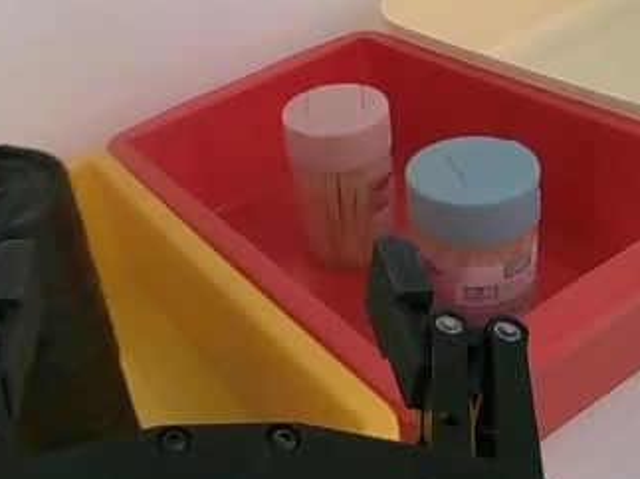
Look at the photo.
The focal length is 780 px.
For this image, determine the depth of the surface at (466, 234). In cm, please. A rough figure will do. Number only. 30
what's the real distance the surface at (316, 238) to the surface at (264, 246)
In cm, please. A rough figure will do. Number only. 4
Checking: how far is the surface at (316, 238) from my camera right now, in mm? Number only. 395
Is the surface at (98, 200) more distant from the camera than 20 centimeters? Yes.
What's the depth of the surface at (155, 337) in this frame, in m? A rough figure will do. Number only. 0.37
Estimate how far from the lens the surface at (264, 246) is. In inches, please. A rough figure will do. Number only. 17
